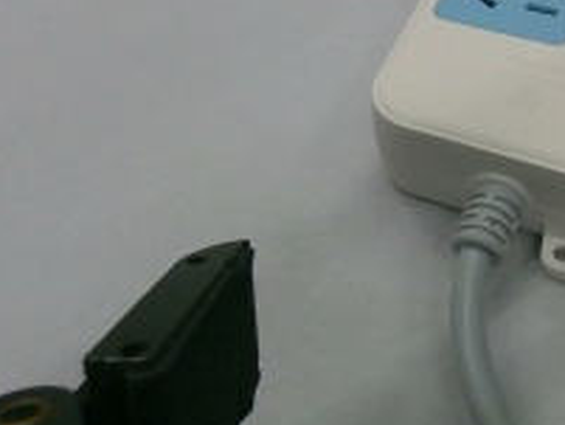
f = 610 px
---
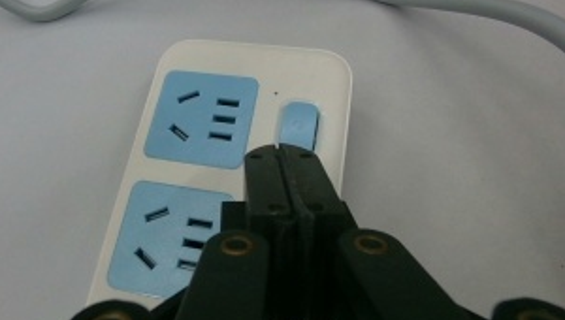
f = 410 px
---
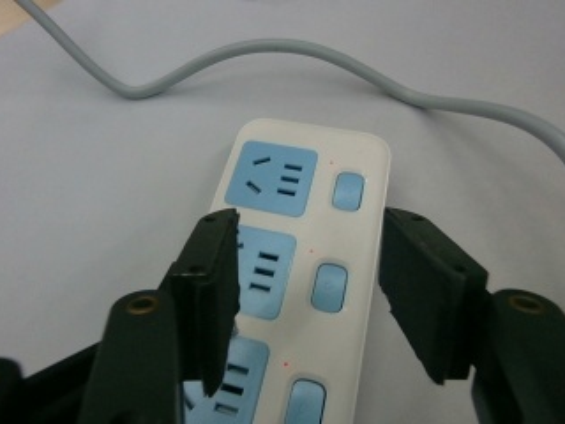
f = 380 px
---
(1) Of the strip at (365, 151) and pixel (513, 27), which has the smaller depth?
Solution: The closer one is the strip at (365, 151).
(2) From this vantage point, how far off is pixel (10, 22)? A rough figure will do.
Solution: It's 12 in away.
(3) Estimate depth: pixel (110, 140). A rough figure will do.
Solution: Maybe 9 in.
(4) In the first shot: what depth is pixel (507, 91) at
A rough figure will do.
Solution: Somewhere near 5 in.
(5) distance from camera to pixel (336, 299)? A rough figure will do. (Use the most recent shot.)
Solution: Its depth is about 6 in.
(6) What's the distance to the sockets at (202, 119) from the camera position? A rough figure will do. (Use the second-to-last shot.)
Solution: It's roughly 5 in from the lens.
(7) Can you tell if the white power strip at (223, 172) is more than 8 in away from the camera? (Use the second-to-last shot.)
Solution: No
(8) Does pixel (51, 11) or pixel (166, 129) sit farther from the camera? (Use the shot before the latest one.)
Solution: I'd go with pixel (51, 11).
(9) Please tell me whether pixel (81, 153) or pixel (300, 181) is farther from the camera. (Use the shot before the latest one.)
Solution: Pixel (81, 153), it's more distant.
